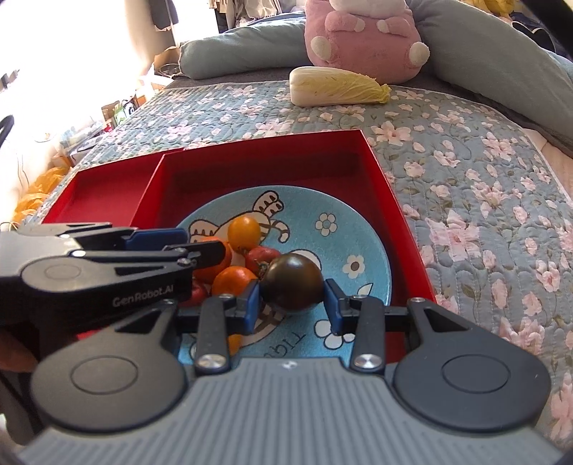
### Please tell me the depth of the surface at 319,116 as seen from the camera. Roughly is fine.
0.45 metres

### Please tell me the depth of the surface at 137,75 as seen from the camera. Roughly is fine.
1.56 metres

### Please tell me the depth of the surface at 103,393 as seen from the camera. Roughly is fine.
0.04 metres

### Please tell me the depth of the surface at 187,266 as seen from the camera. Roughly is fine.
0.13 metres

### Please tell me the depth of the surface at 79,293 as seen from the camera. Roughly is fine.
0.07 metres

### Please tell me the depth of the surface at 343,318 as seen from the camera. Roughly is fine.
0.09 metres

